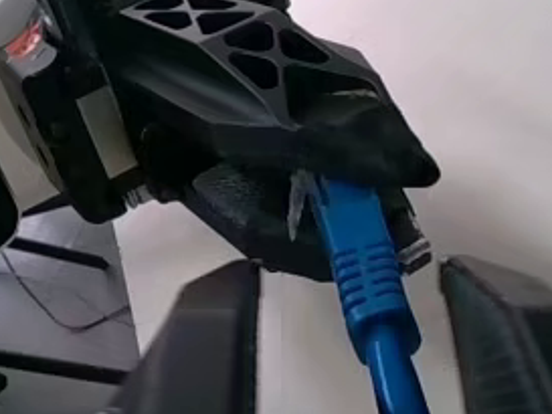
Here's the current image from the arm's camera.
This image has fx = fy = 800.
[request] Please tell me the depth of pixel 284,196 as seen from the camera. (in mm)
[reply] approx. 140 mm
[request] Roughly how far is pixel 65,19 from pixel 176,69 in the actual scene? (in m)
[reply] approx. 0.03 m
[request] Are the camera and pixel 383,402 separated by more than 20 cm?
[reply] no
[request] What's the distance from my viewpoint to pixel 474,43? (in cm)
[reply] approx. 28 cm
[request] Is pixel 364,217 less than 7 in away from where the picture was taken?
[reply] yes
